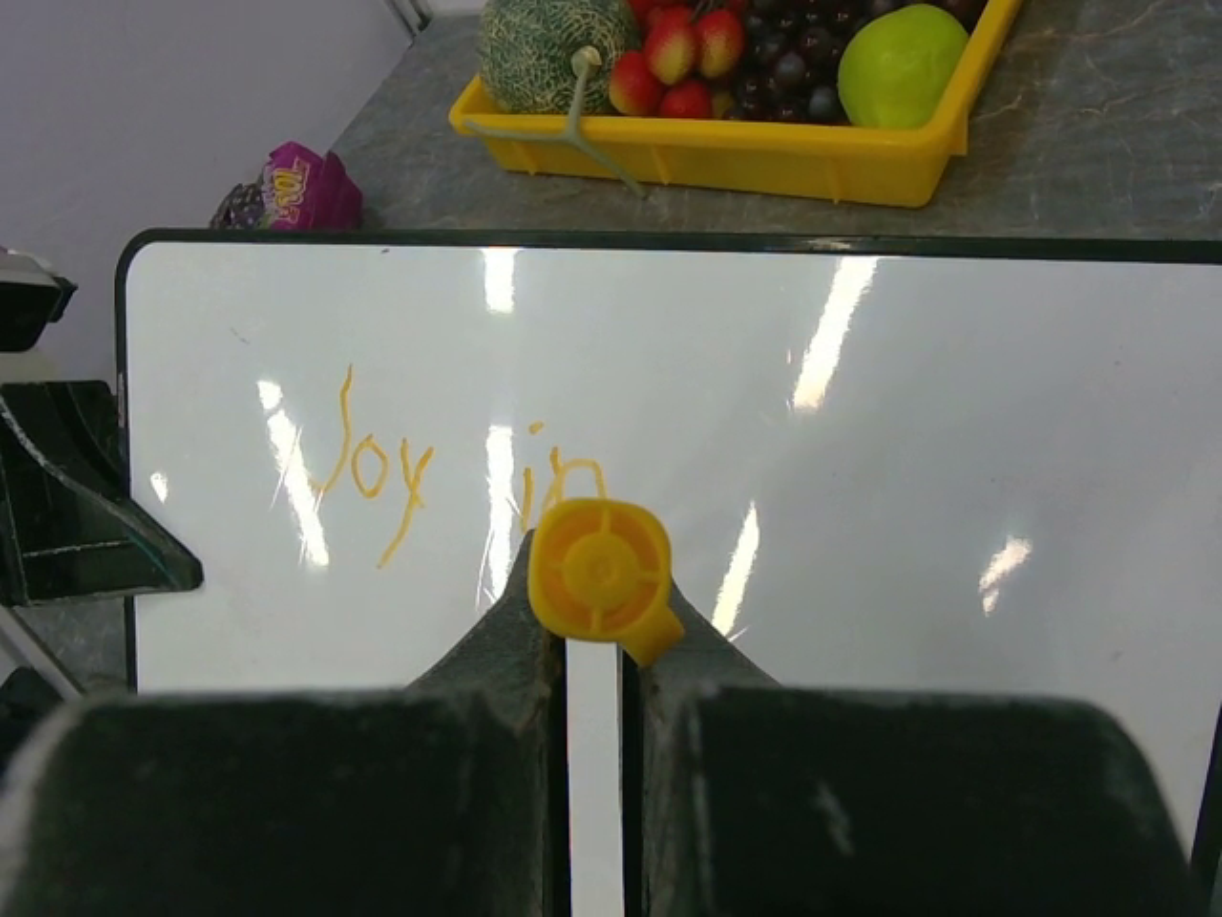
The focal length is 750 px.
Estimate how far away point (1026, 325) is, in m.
0.20
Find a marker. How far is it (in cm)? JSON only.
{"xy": [602, 570], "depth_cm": 8.3}
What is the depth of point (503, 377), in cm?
26.3
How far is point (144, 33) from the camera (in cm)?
66.5
